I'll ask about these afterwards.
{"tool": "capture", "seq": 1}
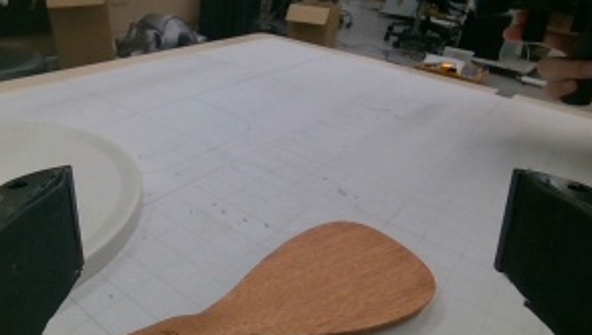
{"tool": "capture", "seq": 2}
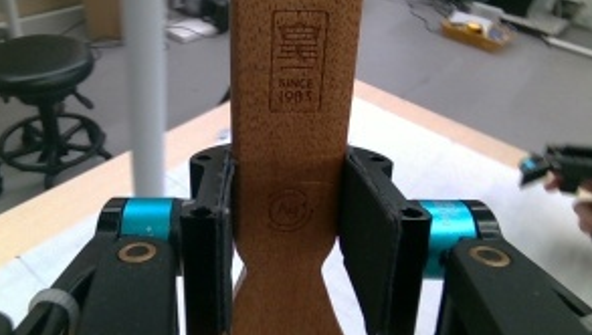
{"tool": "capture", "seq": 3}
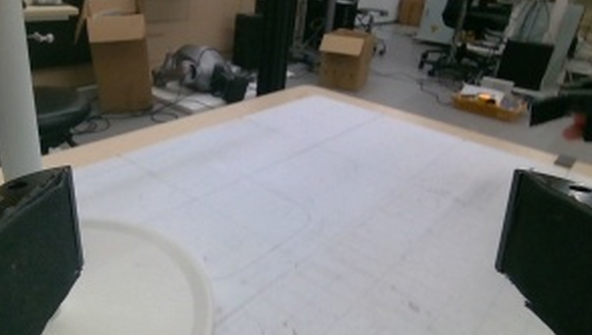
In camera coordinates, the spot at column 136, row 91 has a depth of 234.4 centimeters.
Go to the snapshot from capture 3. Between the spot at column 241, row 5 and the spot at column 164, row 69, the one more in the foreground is the spot at column 164, row 69.
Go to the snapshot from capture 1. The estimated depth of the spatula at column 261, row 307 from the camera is 20.8 centimeters.
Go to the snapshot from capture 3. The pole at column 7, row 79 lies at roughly 18.5 centimeters from the camera.
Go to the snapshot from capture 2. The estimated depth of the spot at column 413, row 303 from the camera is 8.0 centimeters.
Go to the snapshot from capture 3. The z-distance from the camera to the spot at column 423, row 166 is 55.0 centimeters.
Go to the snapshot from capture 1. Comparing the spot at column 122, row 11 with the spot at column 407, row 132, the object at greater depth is the spot at column 122, row 11.
